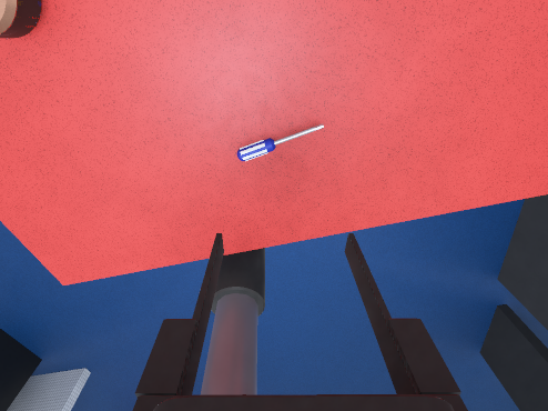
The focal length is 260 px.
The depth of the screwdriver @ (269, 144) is 11.0 inches.
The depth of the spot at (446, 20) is 9.3 inches.
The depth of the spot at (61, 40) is 9.2 inches.
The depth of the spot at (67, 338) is 60.6 inches.
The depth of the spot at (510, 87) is 10.6 inches.
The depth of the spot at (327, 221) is 14.0 inches.
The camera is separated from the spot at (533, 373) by 52.2 inches.
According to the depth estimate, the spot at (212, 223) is 13.8 inches from the camera.
